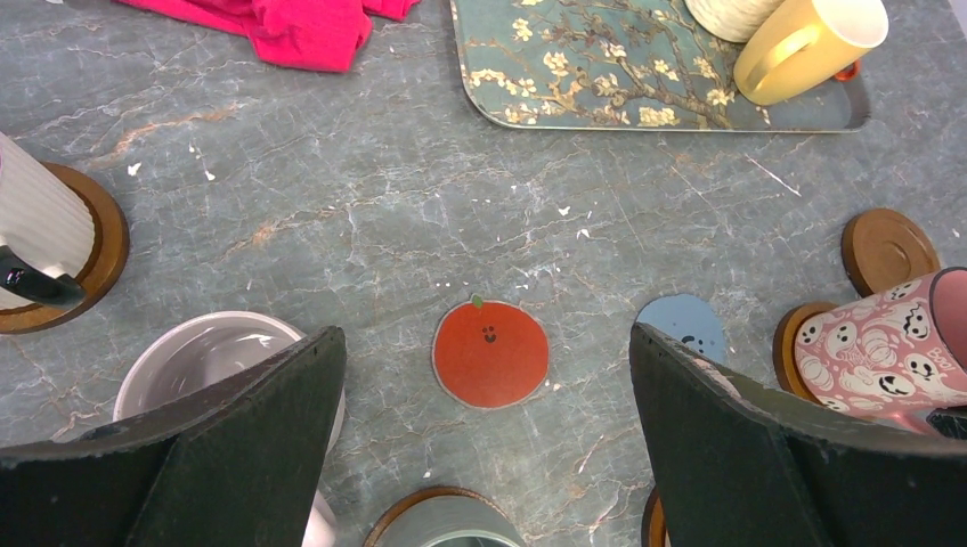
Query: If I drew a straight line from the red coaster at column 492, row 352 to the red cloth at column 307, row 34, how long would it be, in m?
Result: 0.271m.
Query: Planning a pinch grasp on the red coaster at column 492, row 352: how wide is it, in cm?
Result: 8.6cm.
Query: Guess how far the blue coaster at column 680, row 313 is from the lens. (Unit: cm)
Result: 40.8cm.
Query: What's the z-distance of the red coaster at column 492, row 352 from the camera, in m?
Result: 0.360m.
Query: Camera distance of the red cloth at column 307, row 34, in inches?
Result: 14.2in.
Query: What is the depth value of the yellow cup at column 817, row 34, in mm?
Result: 397mm.
